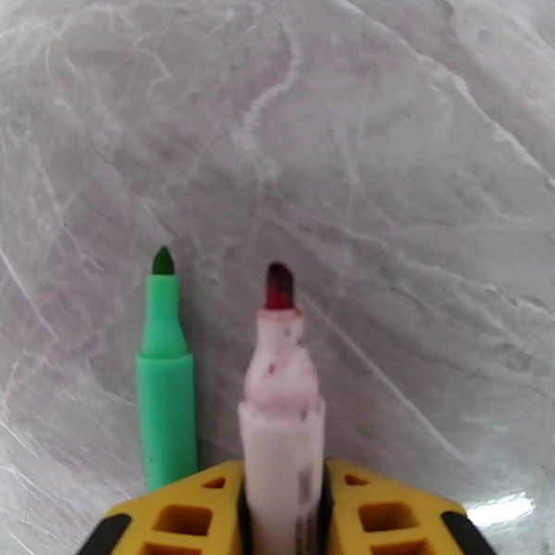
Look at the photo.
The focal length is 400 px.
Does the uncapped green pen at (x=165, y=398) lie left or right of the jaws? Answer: Left.
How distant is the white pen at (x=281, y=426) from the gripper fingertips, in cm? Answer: 3.7 cm.
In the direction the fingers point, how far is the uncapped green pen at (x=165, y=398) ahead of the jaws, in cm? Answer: 0.7 cm.
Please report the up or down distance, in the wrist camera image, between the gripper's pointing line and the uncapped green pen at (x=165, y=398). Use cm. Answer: Up by 2.0 cm.
